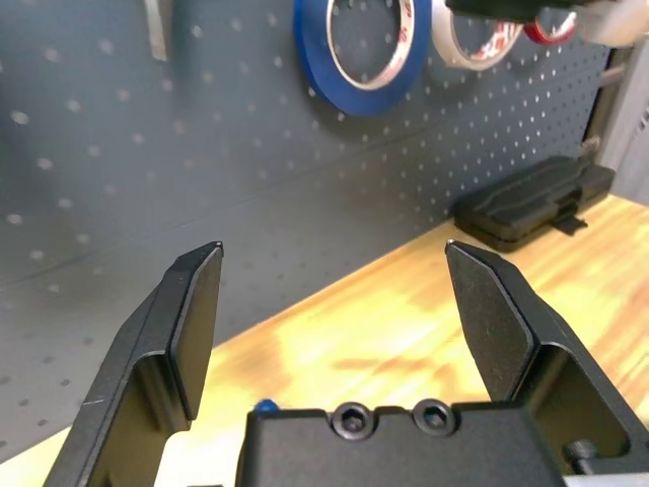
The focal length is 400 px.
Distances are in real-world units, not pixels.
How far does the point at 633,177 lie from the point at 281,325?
0.73 metres

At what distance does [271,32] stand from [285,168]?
92 mm

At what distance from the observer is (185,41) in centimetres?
22.3

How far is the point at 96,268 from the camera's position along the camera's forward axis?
0.816 ft

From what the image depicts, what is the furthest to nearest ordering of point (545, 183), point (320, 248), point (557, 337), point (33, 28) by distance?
point (545, 183) → point (320, 248) → point (33, 28) → point (557, 337)

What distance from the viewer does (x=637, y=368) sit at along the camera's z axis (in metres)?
0.31

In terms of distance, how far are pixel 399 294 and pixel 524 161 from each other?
11.00 inches

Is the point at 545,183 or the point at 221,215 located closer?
the point at 221,215

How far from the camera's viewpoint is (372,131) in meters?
0.34

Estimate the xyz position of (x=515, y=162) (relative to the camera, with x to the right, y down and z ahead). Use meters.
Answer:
(0.244, -0.107, 0.503)

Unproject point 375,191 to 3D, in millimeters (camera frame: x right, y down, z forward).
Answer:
(49, -52, 376)

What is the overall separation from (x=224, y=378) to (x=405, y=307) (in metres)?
0.17

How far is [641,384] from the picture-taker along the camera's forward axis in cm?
29.8

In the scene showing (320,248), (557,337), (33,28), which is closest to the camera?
(557,337)

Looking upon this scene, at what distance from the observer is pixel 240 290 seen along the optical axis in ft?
1.07

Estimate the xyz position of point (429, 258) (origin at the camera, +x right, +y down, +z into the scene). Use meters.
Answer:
(0.114, 0.012, 0.428)

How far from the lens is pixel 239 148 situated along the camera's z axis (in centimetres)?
27.3

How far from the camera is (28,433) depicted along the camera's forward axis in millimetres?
268

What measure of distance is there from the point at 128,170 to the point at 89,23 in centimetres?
7.7

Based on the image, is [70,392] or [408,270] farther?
[408,270]

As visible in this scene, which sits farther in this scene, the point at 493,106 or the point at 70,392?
the point at 493,106

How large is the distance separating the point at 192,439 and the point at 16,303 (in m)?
0.14

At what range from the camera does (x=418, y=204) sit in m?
0.42
